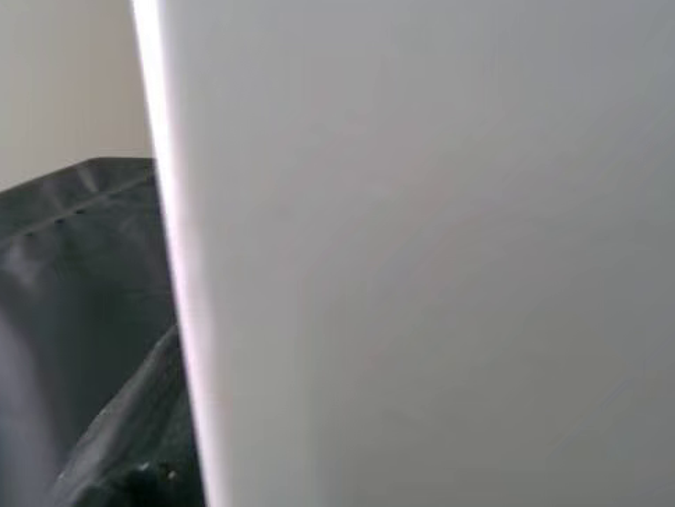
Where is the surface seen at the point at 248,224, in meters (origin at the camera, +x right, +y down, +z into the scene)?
(-0.008, -0.003, 0.053)

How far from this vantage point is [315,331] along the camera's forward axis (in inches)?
2.18

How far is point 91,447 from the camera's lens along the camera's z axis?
0.210 feet

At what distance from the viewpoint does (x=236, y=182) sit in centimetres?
5.1

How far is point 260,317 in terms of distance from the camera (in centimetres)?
5.6

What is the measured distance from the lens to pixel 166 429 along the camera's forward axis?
0.065m

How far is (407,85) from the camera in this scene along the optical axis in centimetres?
4.5

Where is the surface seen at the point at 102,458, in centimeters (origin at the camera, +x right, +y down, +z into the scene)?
(-2.5, 2.2, 6.2)

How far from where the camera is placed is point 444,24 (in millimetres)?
43

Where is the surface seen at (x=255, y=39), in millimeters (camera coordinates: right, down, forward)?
(-7, -17, 46)

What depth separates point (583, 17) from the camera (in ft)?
0.135

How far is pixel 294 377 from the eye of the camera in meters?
0.058
